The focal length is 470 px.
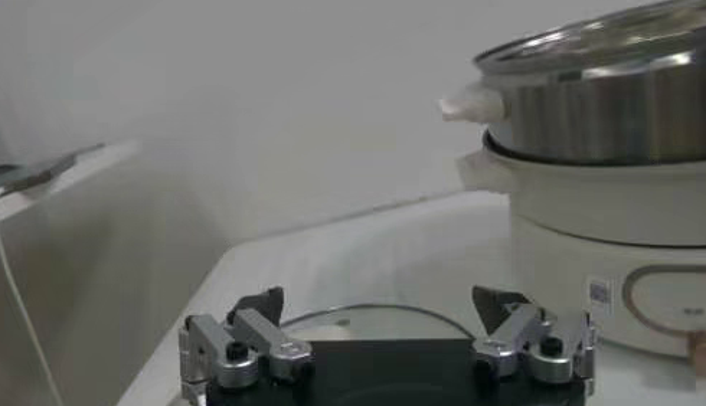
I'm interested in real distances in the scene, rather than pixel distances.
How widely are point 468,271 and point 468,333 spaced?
0.366 feet

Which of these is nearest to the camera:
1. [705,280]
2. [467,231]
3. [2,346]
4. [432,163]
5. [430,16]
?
[705,280]

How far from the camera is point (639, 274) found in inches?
11.90

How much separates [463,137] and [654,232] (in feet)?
1.460

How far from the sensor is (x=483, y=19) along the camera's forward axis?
2.160ft

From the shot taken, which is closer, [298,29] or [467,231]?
[467,231]

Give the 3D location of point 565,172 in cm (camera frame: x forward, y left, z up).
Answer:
(30.9, -14.0, 2.0)

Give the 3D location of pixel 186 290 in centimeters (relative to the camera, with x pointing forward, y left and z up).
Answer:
(82.8, 28.9, -15.1)

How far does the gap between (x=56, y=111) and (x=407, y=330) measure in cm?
65.0

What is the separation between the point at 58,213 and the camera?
0.791 metres

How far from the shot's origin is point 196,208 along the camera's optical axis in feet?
2.551

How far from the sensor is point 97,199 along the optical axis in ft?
2.556

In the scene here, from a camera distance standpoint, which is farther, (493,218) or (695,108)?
(493,218)

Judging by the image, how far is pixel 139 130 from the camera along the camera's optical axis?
2.425 ft

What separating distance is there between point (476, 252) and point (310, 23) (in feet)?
1.301

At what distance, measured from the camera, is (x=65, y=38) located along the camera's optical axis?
0.700 m

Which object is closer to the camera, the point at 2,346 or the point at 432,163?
the point at 432,163

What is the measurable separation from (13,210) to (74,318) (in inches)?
20.83

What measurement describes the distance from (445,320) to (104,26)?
25.18 inches

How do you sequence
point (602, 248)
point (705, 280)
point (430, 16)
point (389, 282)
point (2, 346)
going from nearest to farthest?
point (705, 280) → point (602, 248) → point (389, 282) → point (430, 16) → point (2, 346)

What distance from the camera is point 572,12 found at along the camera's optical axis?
647 millimetres

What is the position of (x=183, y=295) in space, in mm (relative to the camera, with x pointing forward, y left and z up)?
(832, 296, -161)

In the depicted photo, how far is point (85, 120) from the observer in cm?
73.8
